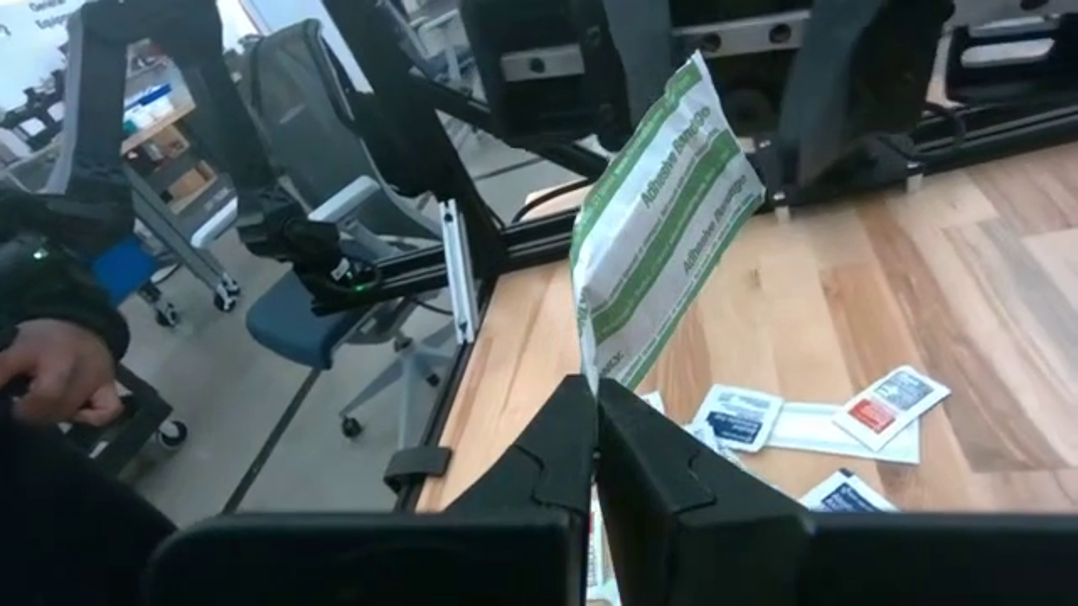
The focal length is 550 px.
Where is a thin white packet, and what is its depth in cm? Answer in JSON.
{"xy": [903, 394], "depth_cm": 33.2}
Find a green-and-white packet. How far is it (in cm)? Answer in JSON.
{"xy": [671, 201], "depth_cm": 11.5}
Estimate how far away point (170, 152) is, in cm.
337.9
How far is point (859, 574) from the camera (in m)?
0.036
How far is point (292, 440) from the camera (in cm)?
195.9
